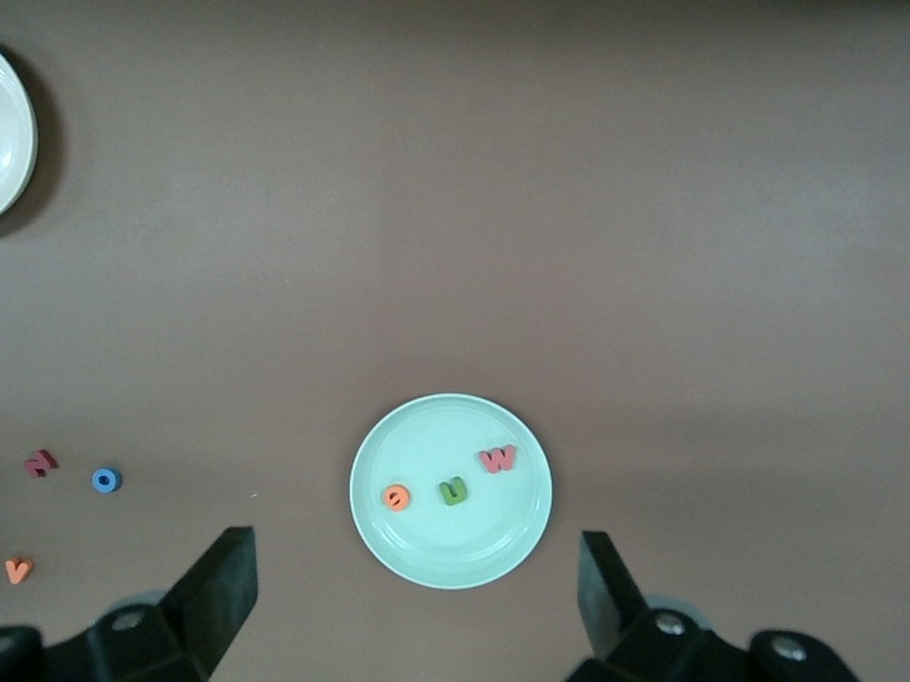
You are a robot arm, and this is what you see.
What distance lies between the blue plate seen at (441, 546) and the tips of the gripper?
The separation between the fingertips and the blue plate seen at (441, 546) measures 426 millimeters.
